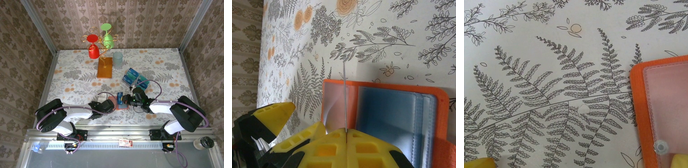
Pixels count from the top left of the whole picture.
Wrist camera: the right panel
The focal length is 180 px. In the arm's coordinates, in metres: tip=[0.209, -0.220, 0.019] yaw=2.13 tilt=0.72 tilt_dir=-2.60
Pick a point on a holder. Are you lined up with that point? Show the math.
Holder: pixel (686, 109)
Spot straight below the gripper: (583, 163)
Offset right in the image ≈ 0.063 m
Offset up in the image ≈ 0.030 m
Image right, in the arm's axes = (cos(yaw), sin(yaw)) = (cos(2.13), sin(2.13)) = (-0.531, 0.848)
Image up, in the arm's axes = (-sin(yaw), cos(yaw)) = (-0.848, -0.531)
Move = offset right × image right + offset up × image up = 0.063 × (-0.531, 0.848) + 0.030 × (-0.848, -0.531) = (-0.059, 0.037) m
Target = tip + move = (0.209, -0.220) + (-0.059, 0.037) = (0.150, -0.183) m
Distance to move = √((-0.059)² + 0.037²) = 0.070 m
Lined up (within 0.02 m)? 0.070 ≥ 0.02, so no
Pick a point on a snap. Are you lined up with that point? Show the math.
Snap: pixel (660, 147)
Spot straight below the gripper: (583, 163)
Offset right in the image ≈ 0.044 m
Offset up in the image ≈ 0.008 m
Image right, in the arm's axes = (cos(yaw), sin(yaw)) = (cos(2.13), sin(2.13)) = (-0.531, 0.848)
Image up, in the arm's axes = (-sin(yaw), cos(yaw)) = (-0.848, -0.531)
Move = offset right × image right + offset up × image up = 0.044 × (-0.531, 0.848) + 0.008 × (-0.848, -0.531) = (-0.030, 0.033) m
Target = tip + move = (0.209, -0.220) + (-0.030, 0.033) = (0.179, -0.187) m
Distance to move = √((-0.030)² + 0.033²) = 0.045 m
Lined up (within 0.02 m)? 0.045 ≥ 0.02, so no
